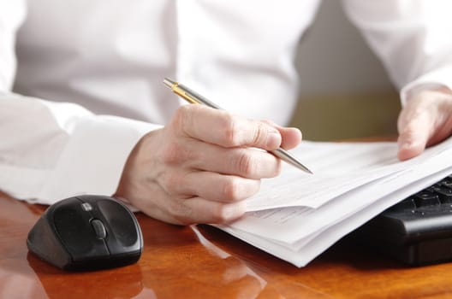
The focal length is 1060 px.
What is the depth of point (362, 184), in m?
0.749
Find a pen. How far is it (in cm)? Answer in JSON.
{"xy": [206, 102], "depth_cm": 80.3}
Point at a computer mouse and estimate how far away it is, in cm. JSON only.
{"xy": [86, 234], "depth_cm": 71.7}
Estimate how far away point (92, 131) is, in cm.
91.3
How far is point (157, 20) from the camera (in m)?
1.192
